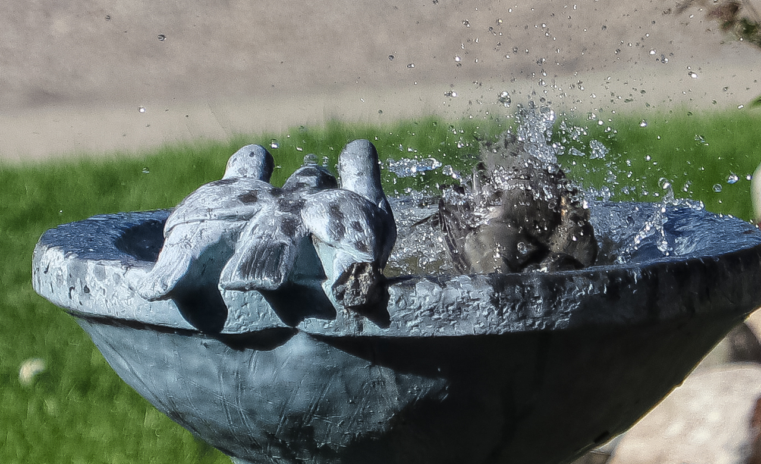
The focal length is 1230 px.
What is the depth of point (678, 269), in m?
0.840
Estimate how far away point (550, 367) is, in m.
0.835
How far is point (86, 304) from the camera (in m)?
0.867
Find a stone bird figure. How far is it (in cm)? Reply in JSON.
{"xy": [353, 228], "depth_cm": 80.4}
